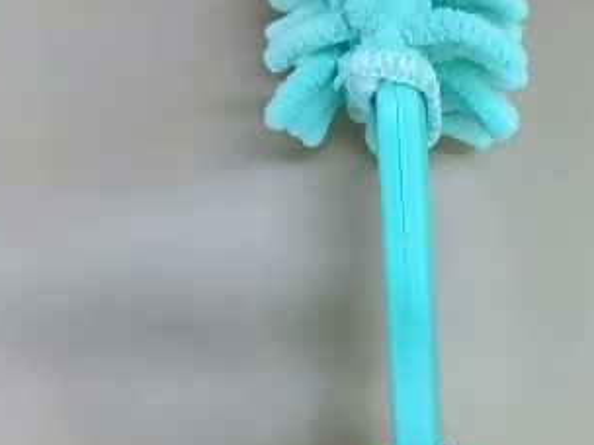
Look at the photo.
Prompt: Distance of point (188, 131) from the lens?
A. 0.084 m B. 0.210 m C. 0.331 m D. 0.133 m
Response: B

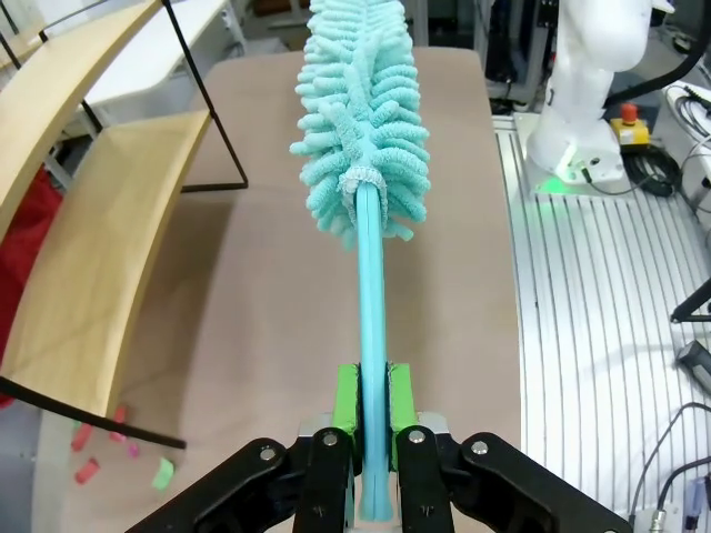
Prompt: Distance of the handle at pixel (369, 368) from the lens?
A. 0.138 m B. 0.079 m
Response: A

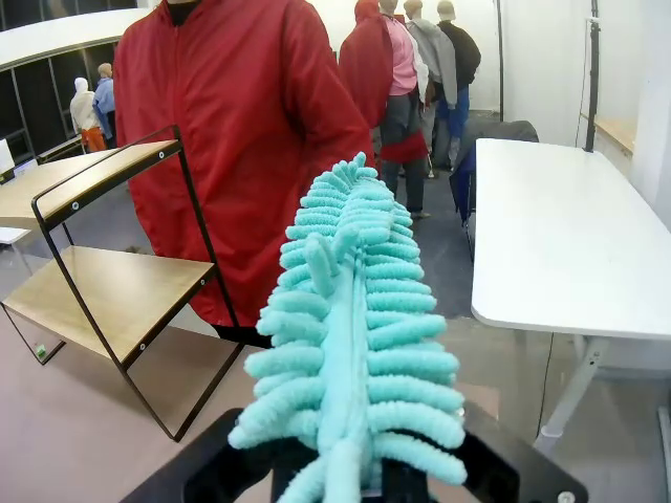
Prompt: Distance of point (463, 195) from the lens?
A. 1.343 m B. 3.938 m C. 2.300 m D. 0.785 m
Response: C

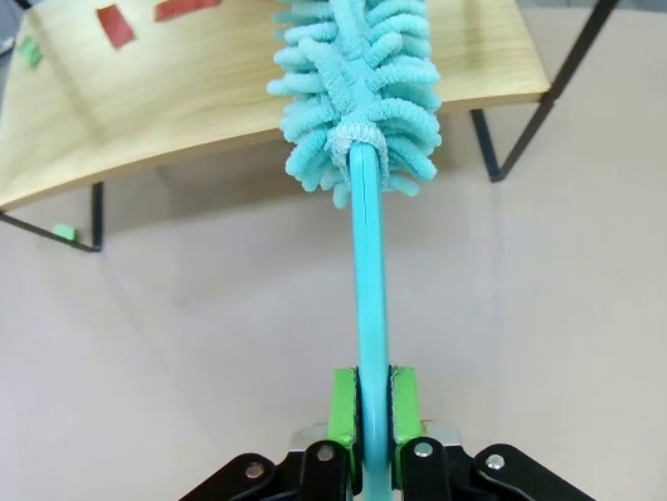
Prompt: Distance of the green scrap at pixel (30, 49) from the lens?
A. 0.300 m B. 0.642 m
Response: A

